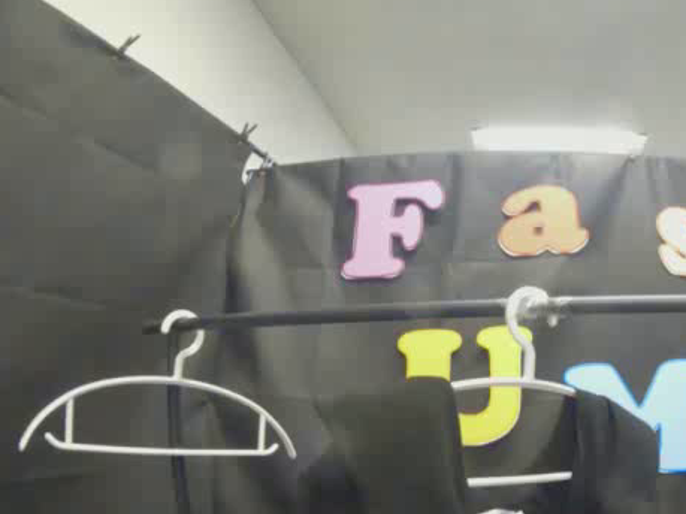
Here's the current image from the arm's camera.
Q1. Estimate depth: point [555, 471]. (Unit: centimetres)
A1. 37.0 centimetres

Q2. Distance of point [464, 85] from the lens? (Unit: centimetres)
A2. 324.2 centimetres

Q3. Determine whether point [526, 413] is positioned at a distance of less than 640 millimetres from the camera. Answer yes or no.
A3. no

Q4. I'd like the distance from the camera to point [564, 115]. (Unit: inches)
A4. 125.3 inches

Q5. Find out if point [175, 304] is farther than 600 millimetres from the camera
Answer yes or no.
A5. yes

